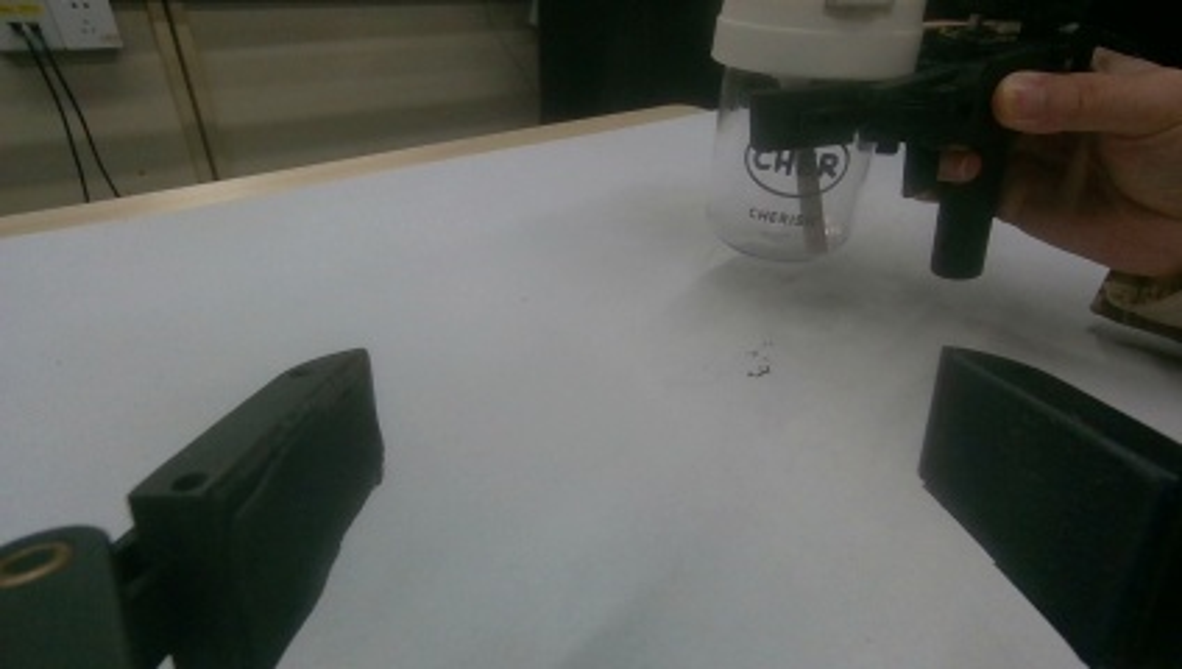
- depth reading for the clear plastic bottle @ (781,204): 27.1 centimeters
